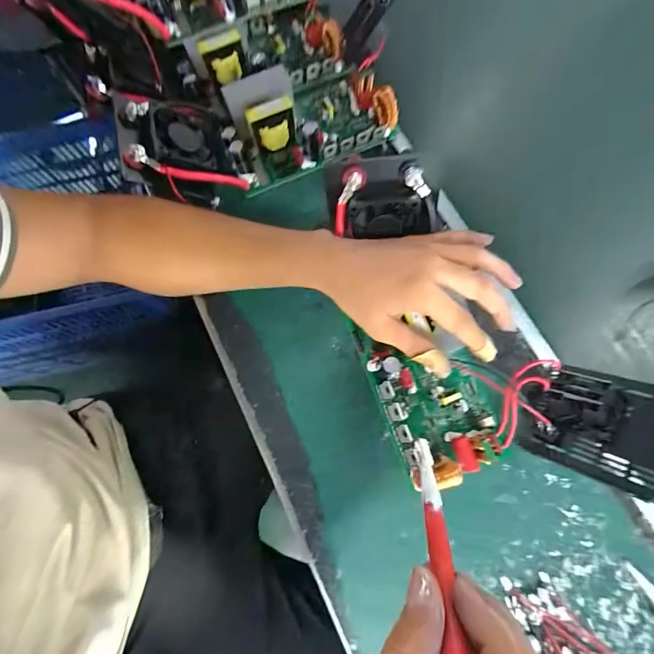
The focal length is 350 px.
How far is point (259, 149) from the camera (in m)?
0.348
